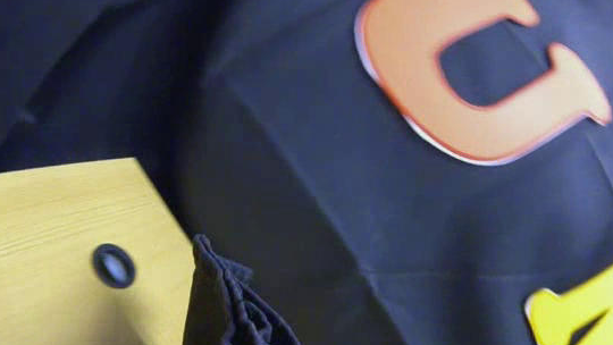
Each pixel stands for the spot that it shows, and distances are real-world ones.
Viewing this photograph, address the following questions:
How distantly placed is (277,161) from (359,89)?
14.3cm

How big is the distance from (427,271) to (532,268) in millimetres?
153

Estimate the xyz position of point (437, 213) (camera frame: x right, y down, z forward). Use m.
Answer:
(0.160, 0.051, 0.420)

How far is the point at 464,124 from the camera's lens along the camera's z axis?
417 mm

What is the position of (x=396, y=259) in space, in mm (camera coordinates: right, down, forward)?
(113, 116, 425)

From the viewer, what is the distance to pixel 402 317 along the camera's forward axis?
0.425m

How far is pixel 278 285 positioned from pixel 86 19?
0.554 m

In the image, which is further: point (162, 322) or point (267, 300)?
point (267, 300)

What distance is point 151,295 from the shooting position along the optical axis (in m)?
0.350

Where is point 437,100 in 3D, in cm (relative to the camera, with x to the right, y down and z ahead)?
(16.0, -10.6, 42.2)

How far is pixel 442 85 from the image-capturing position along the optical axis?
0.422 m

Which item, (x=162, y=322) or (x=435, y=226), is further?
(x=435, y=226)

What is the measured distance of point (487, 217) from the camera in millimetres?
411

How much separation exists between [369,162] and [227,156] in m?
0.178

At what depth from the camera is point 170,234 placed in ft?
1.500

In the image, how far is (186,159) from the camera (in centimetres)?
48.4

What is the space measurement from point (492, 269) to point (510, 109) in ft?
0.757

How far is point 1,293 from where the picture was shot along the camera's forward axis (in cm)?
20.0

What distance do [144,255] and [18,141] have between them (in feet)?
1.321

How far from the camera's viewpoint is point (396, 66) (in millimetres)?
429

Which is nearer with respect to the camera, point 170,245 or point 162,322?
point 162,322
